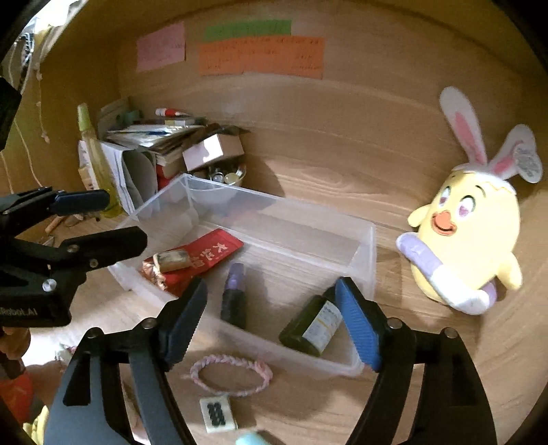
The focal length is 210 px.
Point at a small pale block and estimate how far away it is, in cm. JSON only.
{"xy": [171, 260], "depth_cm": 21.0}
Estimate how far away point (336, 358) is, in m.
0.171
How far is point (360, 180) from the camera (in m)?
0.303
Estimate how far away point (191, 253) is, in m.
0.254
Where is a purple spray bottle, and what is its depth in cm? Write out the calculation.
Location: (235, 294)
Endpoints: (222, 295), (245, 296)
Size in the image = √((245 − 222)² + (296 − 295)²) = 23 px
Real size ≈ 2.3 cm
Distance = focal length × real size ÷ size in the image = 210 × 2.3 ÷ 23 = 21.0 cm
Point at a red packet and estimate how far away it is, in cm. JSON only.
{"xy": [212, 252], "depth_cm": 26.0}
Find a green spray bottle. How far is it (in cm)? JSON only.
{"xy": [312, 325], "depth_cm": 16.0}
